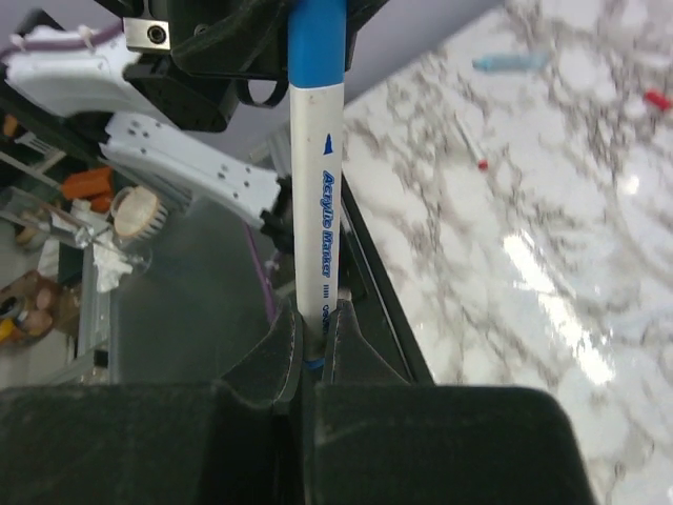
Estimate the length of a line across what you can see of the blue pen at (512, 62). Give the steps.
Physical size ~ 10.3 cm
Edge pixels: (472, 64), (547, 61)
Size in the image = sqrt((547 - 472)**2 + (64 - 61)**2) = 75 px
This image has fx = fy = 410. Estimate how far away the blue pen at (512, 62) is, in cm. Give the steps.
Distance from the camera = focal length * physical size / size in the image = 410 * 10.3 / 75 = 56.3 cm
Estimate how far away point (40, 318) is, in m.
2.052
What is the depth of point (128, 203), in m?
0.806
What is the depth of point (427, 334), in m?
0.499
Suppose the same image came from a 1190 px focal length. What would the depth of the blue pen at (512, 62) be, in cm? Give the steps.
Distance from the camera = focal length * physical size / size in the image = 1190 * 10.3 / 75 = 163.4 cm
